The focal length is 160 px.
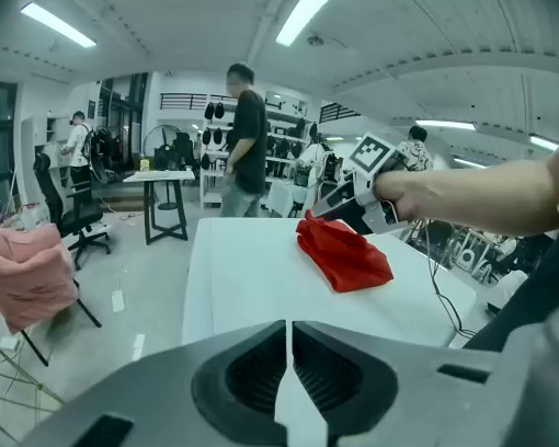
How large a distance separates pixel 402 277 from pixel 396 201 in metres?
0.28

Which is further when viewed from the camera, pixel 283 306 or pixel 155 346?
pixel 155 346

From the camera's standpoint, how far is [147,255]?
143.5 centimetres

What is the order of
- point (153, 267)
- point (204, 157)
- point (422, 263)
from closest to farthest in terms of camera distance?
point (422, 263) < point (153, 267) < point (204, 157)

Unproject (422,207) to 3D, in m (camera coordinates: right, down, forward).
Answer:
(0.210, -0.028, 0.198)

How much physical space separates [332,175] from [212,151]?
1.99m

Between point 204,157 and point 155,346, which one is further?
point 204,157

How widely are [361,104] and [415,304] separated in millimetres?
4762

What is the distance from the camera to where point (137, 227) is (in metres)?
1.92

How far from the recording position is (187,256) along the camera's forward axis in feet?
5.12

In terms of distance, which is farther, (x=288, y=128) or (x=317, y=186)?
(x=288, y=128)

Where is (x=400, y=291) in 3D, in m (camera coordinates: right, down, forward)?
(0.284, 0.156, 0.312)

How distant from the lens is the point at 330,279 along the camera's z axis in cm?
32.6

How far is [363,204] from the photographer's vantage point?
0.24 m

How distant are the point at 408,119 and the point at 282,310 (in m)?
5.36

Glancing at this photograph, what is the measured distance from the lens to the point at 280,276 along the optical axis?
32.7cm

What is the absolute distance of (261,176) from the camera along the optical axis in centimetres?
109.0

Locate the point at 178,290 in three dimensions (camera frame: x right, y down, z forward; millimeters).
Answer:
(-812, 519, 1137)

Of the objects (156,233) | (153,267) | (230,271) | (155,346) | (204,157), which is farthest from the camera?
(204,157)

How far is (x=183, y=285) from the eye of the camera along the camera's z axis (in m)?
1.20

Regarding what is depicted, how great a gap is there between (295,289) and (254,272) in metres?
0.09

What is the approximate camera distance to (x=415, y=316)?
243 millimetres

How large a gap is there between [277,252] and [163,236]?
6.476 ft
